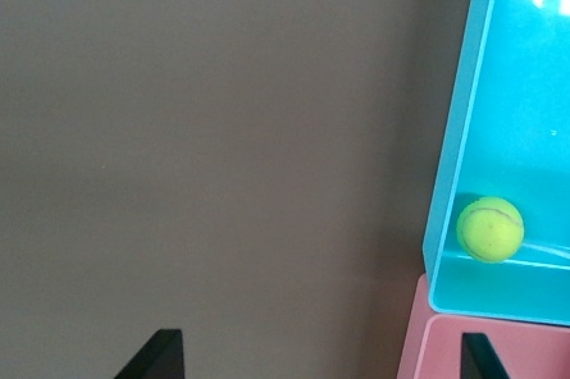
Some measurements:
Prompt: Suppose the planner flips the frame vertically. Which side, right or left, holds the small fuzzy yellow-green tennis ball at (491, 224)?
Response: Right

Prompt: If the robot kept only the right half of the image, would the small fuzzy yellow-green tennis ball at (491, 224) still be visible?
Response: Yes

